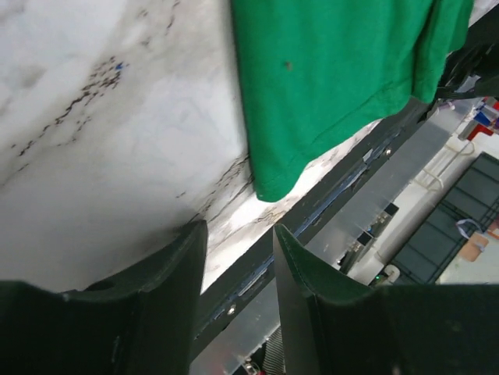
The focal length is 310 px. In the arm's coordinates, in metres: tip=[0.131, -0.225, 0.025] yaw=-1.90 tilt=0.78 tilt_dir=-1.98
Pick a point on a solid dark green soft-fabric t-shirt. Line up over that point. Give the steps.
Solid dark green soft-fabric t-shirt: pixel (330, 66)
Spot straight below the gripper: (218, 211)
Offset right in the picture ≈ 0.064 m
Offset up in the picture ≈ 0.057 m
Picture right, in the arm's axes = (cos(yaw), sin(yaw)) = (cos(-1.90), sin(-1.90)) = (-0.323, -0.946)
Picture up, in the arm's axes = (-sin(yaw), cos(yaw)) = (0.946, -0.323)
Move = offset right * picture right + offset up * picture up = 0.064 * (-0.323, -0.946) + 0.057 * (0.946, -0.323) = (0.033, -0.079) m
Goal = tip + move = (0.131, -0.225) + (0.033, -0.079) = (0.164, -0.304) m
Length of the move = sqrt(0.033^2 + (-0.079)^2) = 0.086 m
Lined up to begin with (within 0.02 m)? 0.086 >= 0.02, so no
